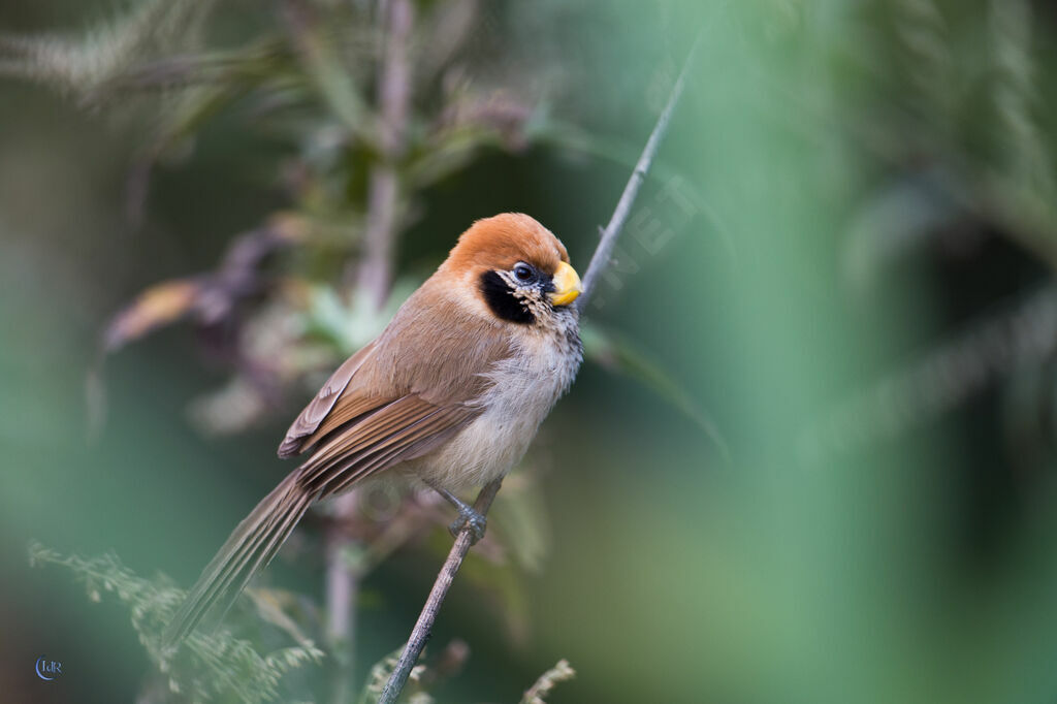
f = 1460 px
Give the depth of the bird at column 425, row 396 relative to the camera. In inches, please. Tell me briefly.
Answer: Maybe 18.3 inches.
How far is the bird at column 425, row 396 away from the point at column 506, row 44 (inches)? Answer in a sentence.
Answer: I'd say 6.1 inches.
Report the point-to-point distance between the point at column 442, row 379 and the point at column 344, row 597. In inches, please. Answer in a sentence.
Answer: That's roughly 3.1 inches.
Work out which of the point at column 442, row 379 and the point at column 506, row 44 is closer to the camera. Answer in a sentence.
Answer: The nearer one is the point at column 442, row 379.
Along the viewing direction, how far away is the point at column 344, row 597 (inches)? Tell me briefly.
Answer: 18.8 inches, roughly.
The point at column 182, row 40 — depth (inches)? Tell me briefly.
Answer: Close to 20.2 inches.
